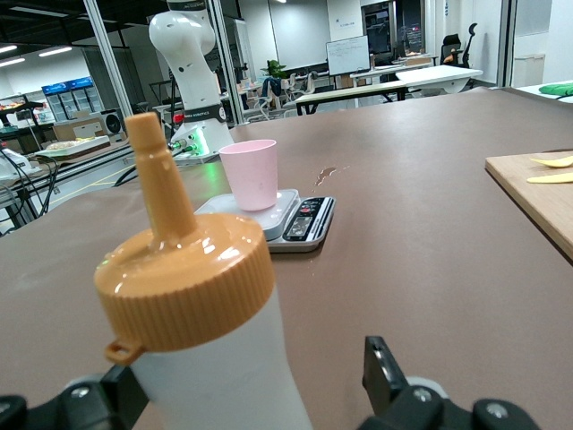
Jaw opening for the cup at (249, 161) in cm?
6.6 centimetres.
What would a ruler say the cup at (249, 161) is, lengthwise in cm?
9.9 centimetres.
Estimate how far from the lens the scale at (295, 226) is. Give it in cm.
44.2 centimetres.
